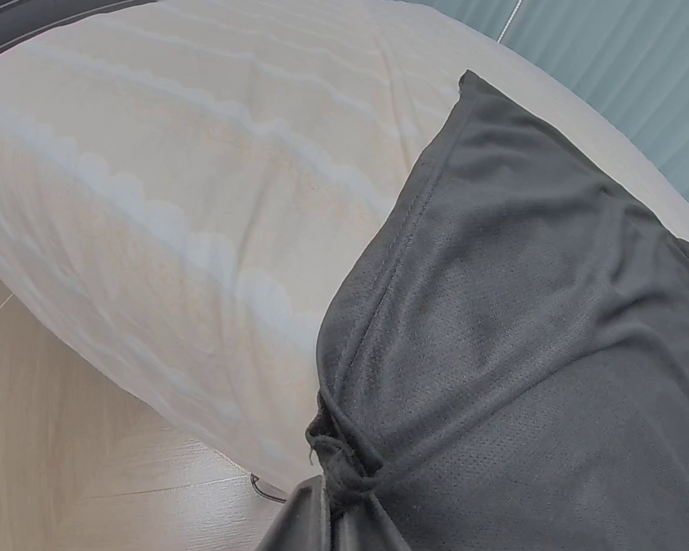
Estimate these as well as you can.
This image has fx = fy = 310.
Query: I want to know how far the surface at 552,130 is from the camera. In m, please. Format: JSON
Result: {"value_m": 0.253}
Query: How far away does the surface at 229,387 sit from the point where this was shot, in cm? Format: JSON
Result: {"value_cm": 12.4}
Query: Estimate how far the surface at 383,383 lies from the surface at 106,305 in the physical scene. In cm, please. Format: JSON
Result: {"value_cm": 14.1}
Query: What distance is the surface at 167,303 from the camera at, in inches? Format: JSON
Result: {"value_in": 4.6}
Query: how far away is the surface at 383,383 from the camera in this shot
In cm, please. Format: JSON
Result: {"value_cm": 10.3}
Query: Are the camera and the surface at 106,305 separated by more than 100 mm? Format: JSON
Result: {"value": true}
